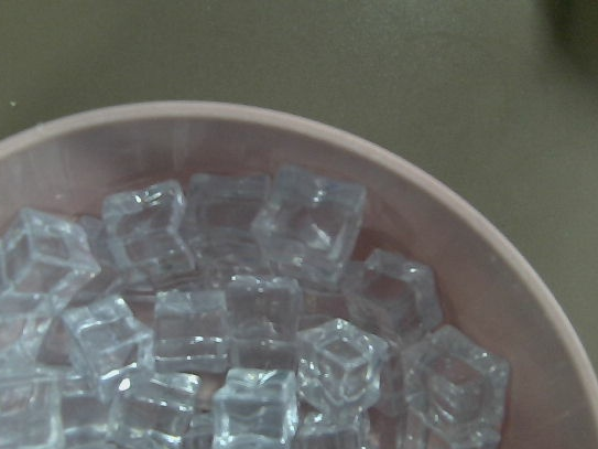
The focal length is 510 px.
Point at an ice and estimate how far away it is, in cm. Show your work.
Location: (254, 410)
Opposite edges: (214, 414), (296, 414)
Span in the image = 296 - 214 = 82 px
Real span: about 2.6 cm
Distance = focal length * real span / span in the image = 510 * 2.6 / 82 = 16.2 cm
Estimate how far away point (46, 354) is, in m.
0.16
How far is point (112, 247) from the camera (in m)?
0.15
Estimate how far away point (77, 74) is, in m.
0.21
